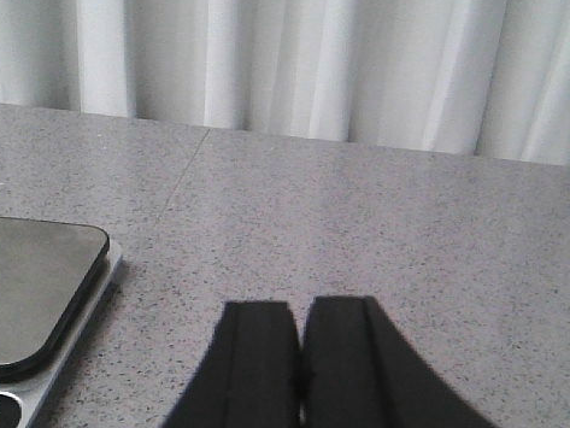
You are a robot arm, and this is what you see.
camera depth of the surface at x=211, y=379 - 87mm.
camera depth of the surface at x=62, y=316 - 356mm.
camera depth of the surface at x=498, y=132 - 732mm.
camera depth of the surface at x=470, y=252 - 525mm.
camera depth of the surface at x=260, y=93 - 731mm.
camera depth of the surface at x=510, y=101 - 712mm.
